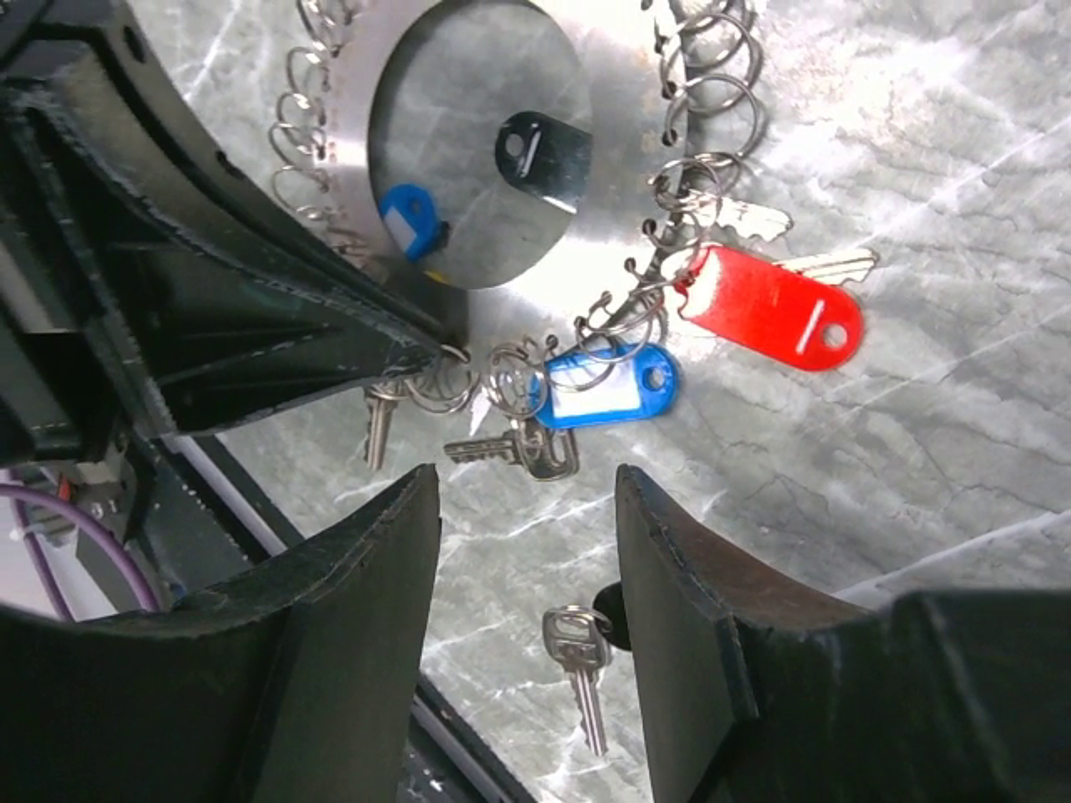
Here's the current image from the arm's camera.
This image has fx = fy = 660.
[request] Would shoving the red key at pixel (787, 317) rightward bring it closer to the middle of the picture? Format: JSON
[reply] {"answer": "no"}
[request] Which is horizontally closer to the image's right edge, the red key at pixel (787, 317) or the blue key at pixel (407, 209)? Format: JSON
[reply] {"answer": "the red key"}
